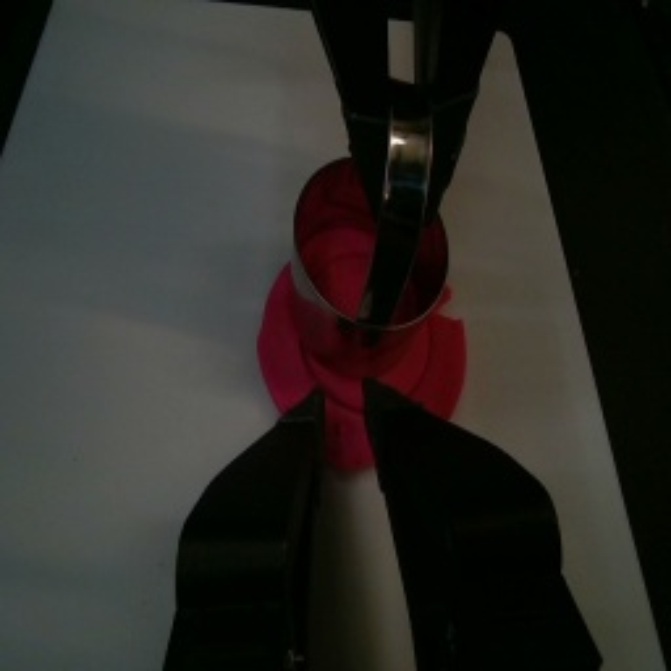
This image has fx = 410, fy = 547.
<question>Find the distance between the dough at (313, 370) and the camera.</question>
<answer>Looks like 14.7 cm.</answer>
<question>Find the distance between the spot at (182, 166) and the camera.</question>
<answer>Looks like 19.3 cm.</answer>
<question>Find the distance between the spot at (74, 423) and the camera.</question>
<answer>Looks like 15.2 cm.</answer>
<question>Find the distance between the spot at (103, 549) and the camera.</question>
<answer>Looks like 14.0 cm.</answer>
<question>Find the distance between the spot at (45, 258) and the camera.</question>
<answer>Looks like 17.1 cm.</answer>
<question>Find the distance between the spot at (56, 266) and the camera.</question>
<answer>Looks like 17.1 cm.</answer>
